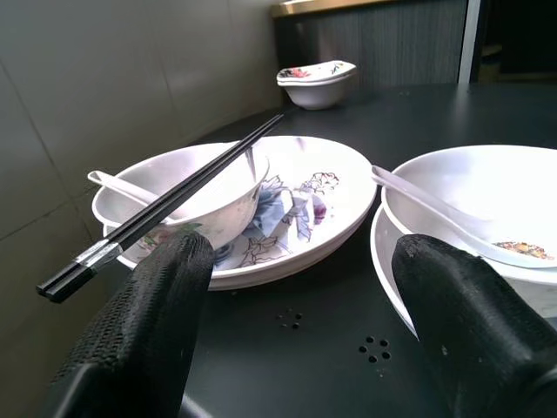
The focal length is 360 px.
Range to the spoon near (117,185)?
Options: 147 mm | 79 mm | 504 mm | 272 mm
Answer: 272 mm
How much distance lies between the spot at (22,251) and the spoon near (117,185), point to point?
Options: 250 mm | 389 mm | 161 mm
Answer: 161 mm
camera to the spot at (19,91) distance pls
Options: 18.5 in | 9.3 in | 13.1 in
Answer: 13.1 in
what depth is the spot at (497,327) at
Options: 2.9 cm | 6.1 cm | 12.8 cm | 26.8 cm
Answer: 6.1 cm
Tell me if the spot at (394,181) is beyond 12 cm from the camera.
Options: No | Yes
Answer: Yes
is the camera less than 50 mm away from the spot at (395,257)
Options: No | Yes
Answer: No
